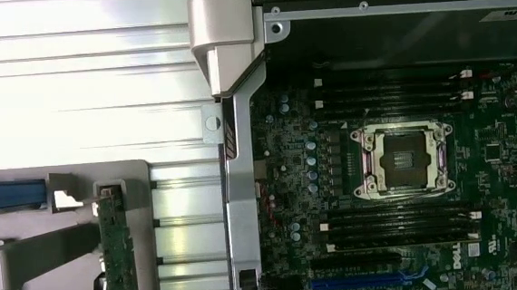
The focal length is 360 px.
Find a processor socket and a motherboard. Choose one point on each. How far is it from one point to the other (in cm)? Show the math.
Processor socket: pixel (403, 153), depth ≈ 34.9 cm
Motherboard: pixel (399, 178), depth ≈ 35.0 cm
Offset across the image ≈ 2.4 cm
Depth offset = 35.0 - 34.9 = 0.1 cm
Total distance = √(offset across the image² + depth offset²) = √(2.4² + 0.1²) = 2.4 cm
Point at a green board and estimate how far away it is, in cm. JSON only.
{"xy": [495, 270], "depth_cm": 35.8}
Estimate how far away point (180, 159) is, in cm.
36.6
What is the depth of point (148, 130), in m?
0.365
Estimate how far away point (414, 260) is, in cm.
35.5
